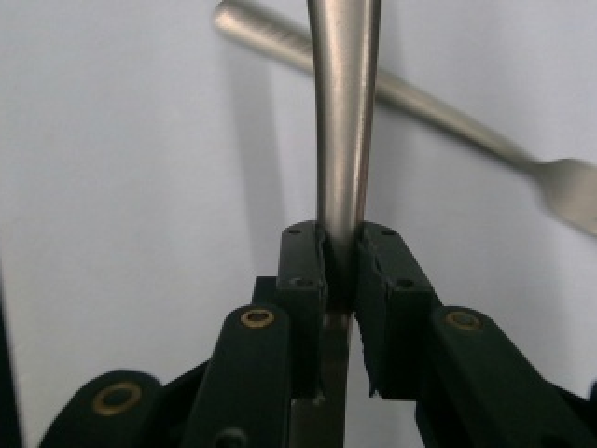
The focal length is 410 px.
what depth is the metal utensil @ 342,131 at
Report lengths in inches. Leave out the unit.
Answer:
3
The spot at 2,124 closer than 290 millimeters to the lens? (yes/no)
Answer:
yes
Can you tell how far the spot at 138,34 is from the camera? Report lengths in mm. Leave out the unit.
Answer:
136
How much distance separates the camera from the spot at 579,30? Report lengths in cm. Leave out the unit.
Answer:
15
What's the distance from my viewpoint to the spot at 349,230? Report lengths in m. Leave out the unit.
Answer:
0.09
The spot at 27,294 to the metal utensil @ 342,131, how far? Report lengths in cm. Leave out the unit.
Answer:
12
